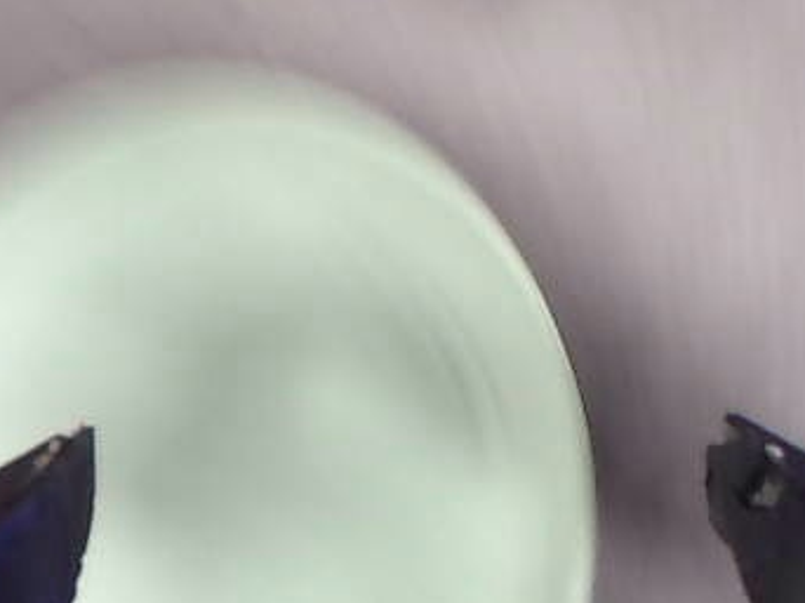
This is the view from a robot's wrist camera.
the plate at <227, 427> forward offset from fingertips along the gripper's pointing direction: 13.7cm
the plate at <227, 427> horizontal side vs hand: left
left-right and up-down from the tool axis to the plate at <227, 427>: 4.8cm left, 7.6cm down
